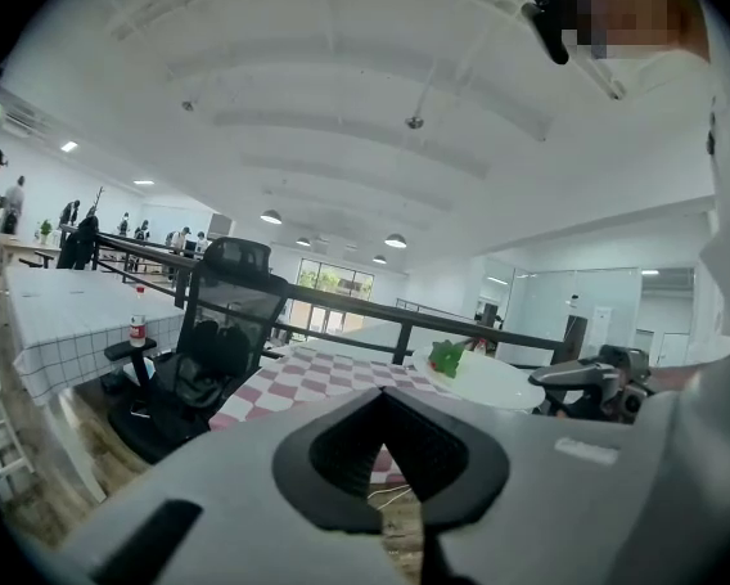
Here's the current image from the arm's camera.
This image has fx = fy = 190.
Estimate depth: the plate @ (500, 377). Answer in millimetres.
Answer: approximately 199 mm
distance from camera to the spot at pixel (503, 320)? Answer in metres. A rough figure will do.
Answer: approximately 3.95 m
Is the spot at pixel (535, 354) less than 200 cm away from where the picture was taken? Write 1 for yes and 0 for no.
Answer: 0
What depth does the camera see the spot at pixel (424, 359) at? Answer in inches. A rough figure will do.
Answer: approximately 8 in
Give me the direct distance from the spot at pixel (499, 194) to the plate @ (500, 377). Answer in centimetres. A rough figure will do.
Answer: approximately 377 cm
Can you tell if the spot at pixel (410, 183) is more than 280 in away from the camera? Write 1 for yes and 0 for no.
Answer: 0
